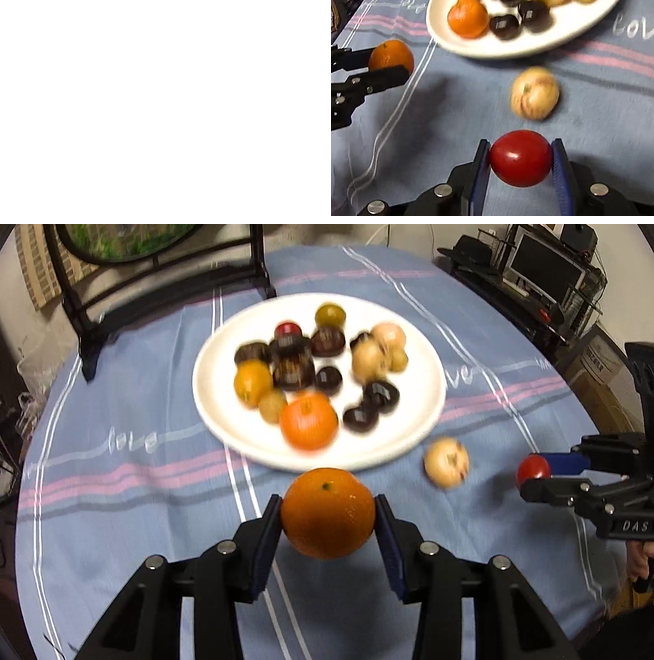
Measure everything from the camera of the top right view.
| the pale striped fruit @ (x=535, y=93) width across (millimetres) | 39 |
| the red tomato @ (x=521, y=158) depth value (millimetres) | 106 |
